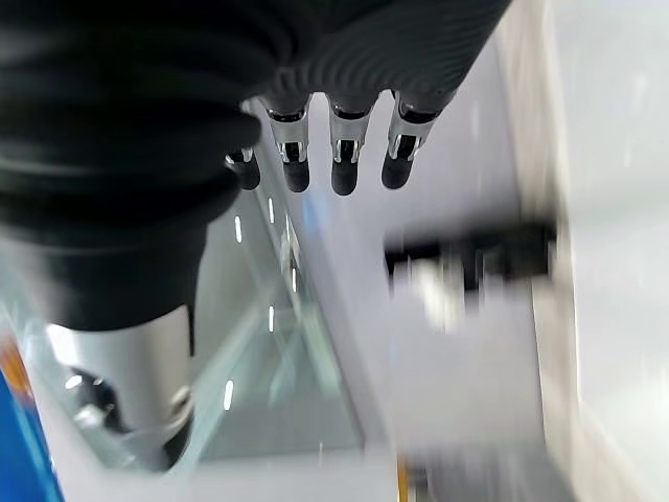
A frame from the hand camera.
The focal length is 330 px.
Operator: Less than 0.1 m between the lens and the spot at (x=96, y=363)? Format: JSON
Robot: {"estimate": true}
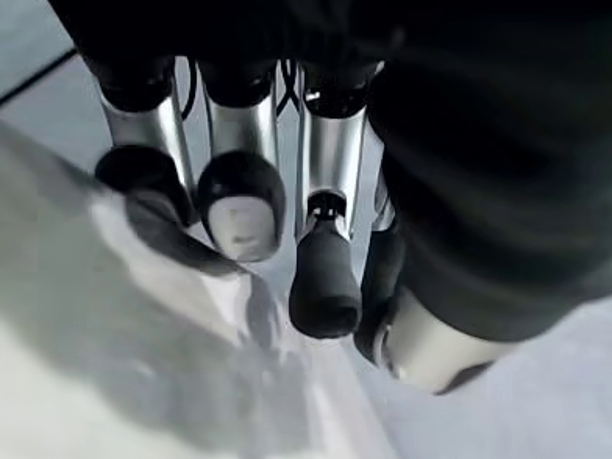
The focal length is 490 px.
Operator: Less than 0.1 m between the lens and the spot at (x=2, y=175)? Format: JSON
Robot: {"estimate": true}
